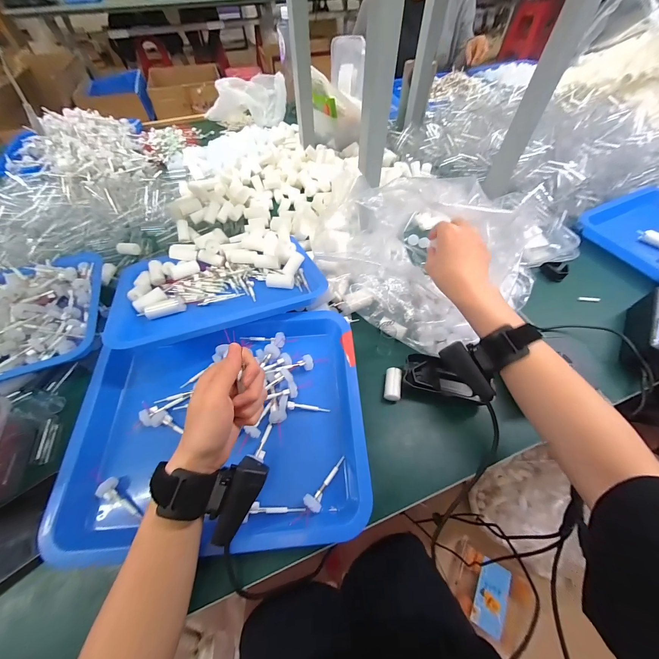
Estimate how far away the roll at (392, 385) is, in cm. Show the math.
Endpoints: (394, 367), (391, 402)
Actual size ≈ 4.8 cm
Apparent size = √((394 - 391)² + (402 - 367)²) = 35 px
Focal length ≈ 280 px
Depth = focal length × actual size / apparent size = 280 × 4.8 / 35 = 38.4 cm
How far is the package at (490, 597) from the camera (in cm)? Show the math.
Endpoints: (499, 564), (485, 634)
Actual size ≈ 19.7 cm
Apparent size = √((499 - 485)² + (634 - 564)²) = 71 px
Depth = focal length × actual size / apparent size = 280 × 19.7 / 71 = 77.7 cm
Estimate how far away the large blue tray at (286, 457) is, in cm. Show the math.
Endpoints: (47, 501), (373, 501)
Actual size ≈ 41.3 cm
Apparent size = 373 - 47 = 326 px
Depth = focal length × actual size / apparent size = 280 × 41.3 / 326 = 35.5 cm
